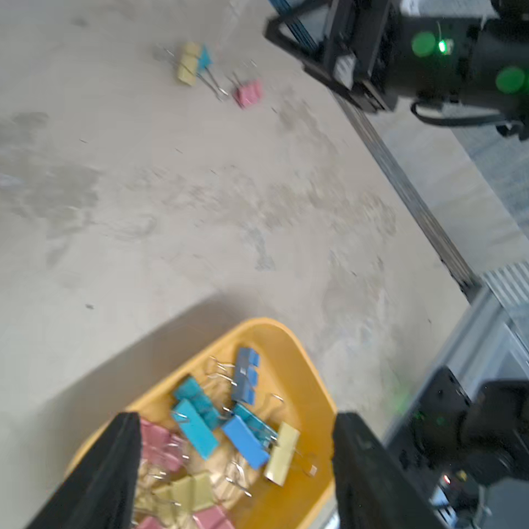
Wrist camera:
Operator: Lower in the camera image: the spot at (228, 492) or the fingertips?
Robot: The spot at (228, 492) is lower in the camera image.
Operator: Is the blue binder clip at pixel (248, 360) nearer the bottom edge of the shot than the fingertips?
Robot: No.
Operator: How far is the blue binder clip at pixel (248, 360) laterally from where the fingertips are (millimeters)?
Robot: 9 millimetres right or so.
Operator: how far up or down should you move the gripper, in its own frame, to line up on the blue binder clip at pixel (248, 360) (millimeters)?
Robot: It's 218 millimetres down in the gripper's frame.
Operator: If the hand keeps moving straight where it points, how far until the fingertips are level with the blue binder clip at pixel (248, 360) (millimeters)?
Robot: 230 millimetres along the approach axis.
